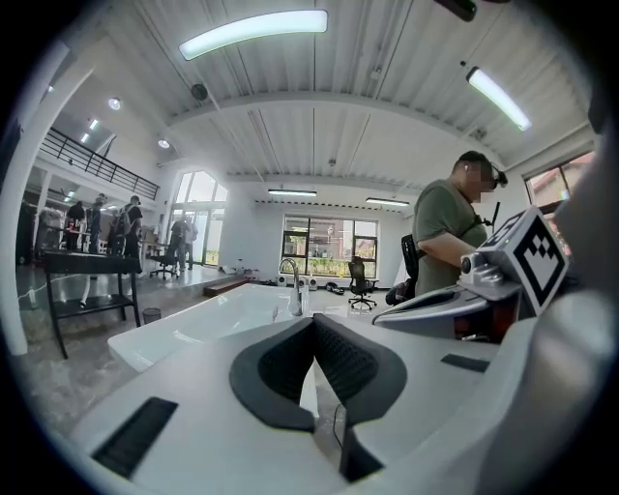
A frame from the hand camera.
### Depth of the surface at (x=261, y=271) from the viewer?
467.5 centimeters.

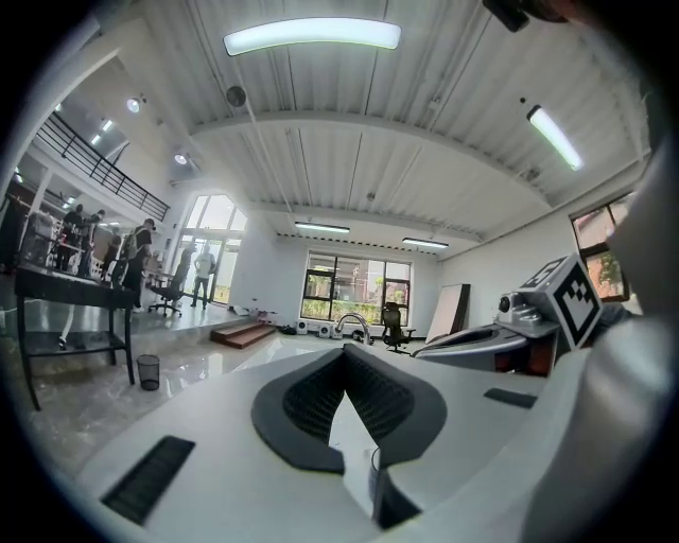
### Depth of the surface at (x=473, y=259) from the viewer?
353.5 centimeters.

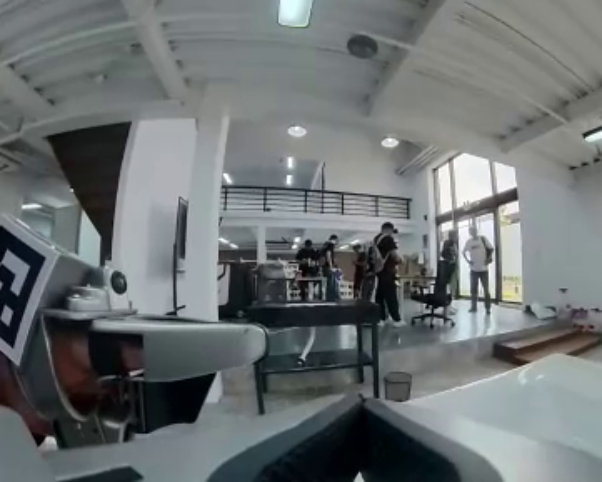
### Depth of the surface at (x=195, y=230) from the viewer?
208.9 centimeters.

